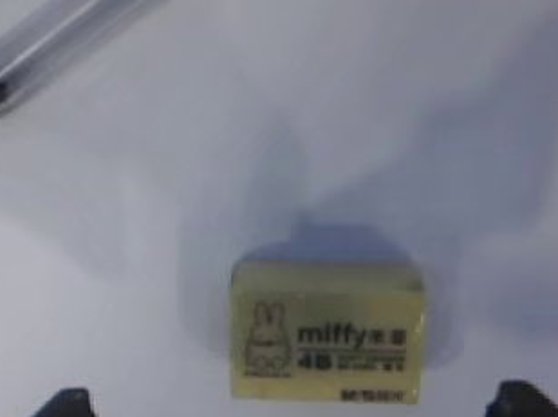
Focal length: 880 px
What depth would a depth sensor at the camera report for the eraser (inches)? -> About 5.7 inches.
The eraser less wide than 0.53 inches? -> No
